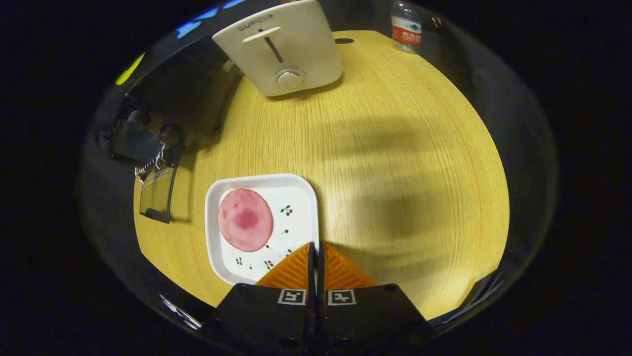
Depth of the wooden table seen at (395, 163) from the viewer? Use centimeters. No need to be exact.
about 15 cm
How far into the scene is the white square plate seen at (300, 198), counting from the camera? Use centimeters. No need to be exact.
about 16 cm
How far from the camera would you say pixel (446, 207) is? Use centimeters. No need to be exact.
about 12 cm
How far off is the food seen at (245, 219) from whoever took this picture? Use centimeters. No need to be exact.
about 16 cm
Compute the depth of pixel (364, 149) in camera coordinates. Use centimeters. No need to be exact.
about 16 cm
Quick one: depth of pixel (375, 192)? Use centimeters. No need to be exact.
about 15 cm
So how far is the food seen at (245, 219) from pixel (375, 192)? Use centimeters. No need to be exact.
about 15 cm
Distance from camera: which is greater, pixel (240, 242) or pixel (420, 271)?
pixel (240, 242)
